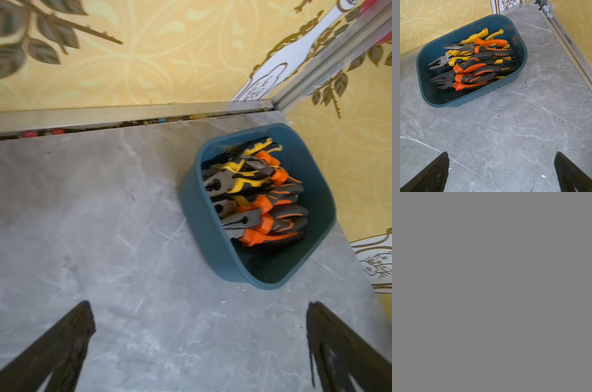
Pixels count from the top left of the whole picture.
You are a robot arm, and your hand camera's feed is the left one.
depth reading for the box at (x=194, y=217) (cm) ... 24.9
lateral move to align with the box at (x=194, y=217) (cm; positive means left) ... 0.4
